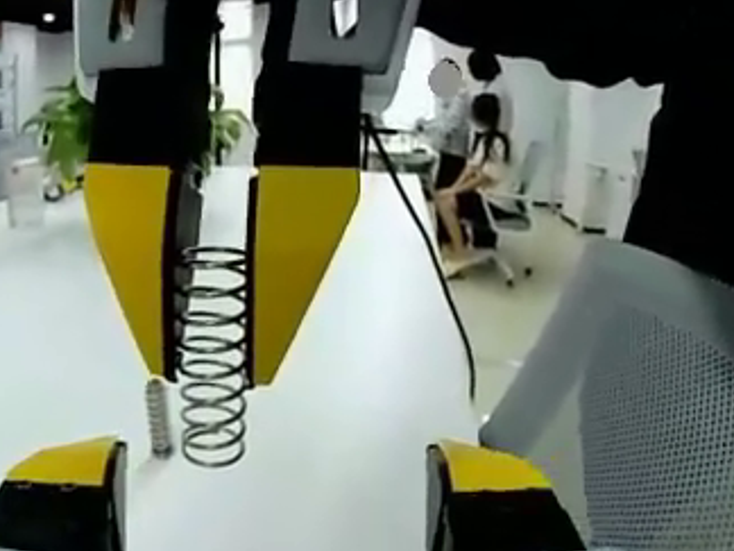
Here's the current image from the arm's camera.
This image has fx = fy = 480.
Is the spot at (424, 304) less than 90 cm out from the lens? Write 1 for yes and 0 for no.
1
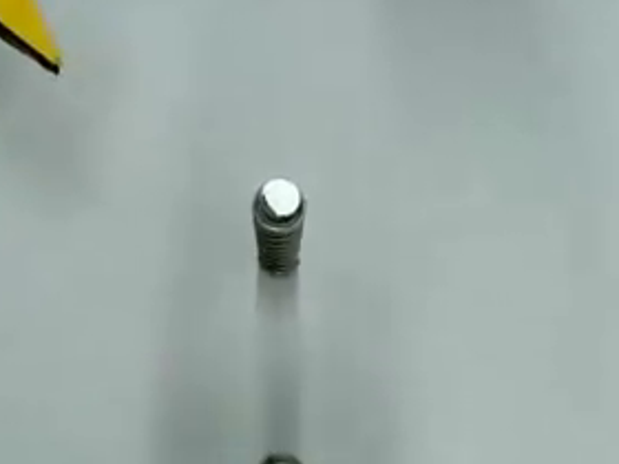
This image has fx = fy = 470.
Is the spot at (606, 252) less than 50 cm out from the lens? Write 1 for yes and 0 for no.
1
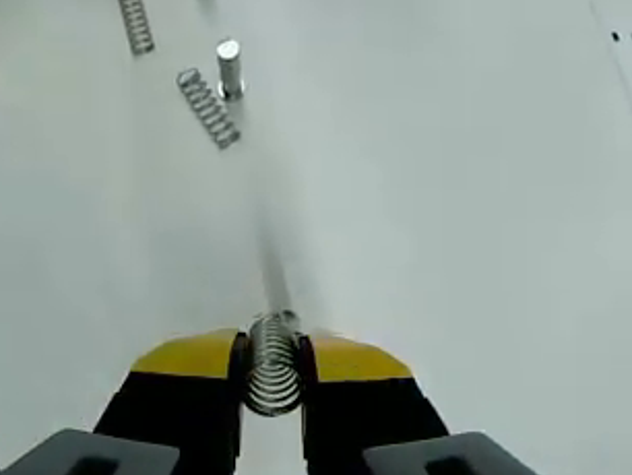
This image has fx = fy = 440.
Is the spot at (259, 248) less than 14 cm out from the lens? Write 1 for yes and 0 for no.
0
